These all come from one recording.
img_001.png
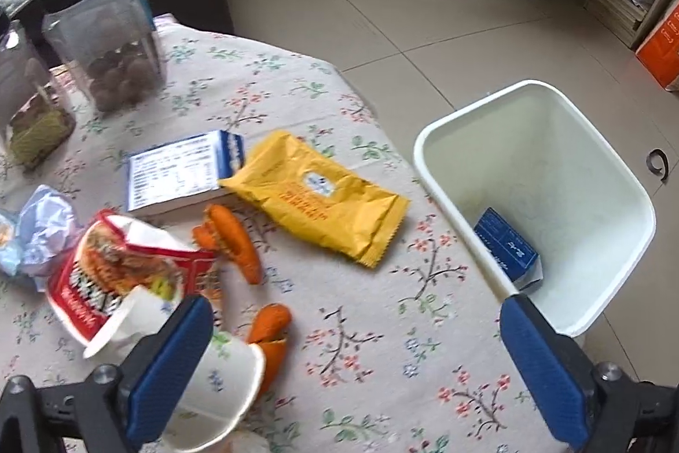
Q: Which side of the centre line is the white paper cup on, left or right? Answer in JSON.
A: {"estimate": "left"}
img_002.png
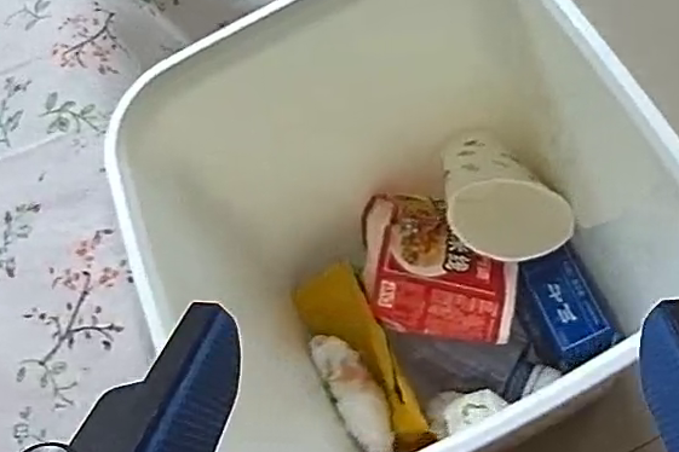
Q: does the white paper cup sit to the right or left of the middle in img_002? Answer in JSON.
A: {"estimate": "right"}
